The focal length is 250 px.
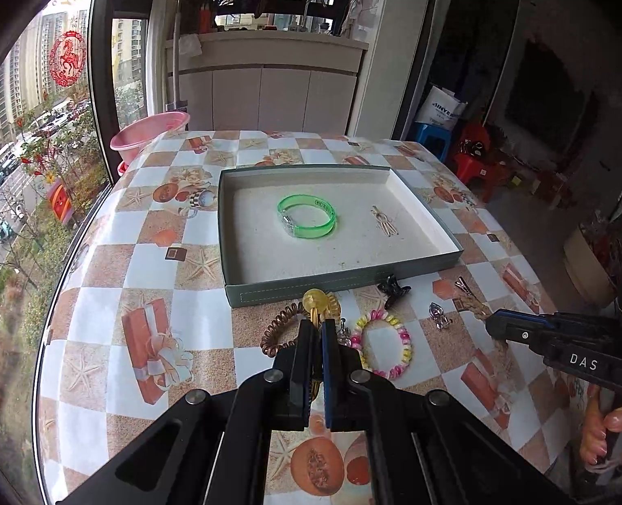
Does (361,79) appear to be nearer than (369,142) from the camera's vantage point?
No

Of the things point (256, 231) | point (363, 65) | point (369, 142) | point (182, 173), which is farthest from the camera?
point (363, 65)

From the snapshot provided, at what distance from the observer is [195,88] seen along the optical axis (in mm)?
1127

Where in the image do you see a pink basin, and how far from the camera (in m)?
(149, 135), 0.958 m

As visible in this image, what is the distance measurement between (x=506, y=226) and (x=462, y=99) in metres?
1.035

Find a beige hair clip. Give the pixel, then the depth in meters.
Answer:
(384, 221), 0.352 meters

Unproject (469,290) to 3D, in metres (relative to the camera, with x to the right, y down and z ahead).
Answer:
(0.211, 0.049, 0.285)

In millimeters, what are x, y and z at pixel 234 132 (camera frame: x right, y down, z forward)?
(-184, -289, 536)

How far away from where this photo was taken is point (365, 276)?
25.3 cm

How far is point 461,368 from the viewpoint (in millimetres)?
210

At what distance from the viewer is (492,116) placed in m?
1.789

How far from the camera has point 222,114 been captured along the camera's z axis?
1318 millimetres

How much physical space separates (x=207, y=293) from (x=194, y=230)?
9.9cm

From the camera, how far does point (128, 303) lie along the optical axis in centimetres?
20.5

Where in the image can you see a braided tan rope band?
[476, 308]

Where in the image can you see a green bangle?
(306, 215)

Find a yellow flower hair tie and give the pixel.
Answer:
(316,299)

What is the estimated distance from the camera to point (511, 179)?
81.38 inches

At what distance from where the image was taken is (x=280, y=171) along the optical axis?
0.369 m

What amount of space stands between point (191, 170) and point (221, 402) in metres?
0.414

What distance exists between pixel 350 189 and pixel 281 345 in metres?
0.282

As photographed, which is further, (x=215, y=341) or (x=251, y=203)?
(x=251, y=203)
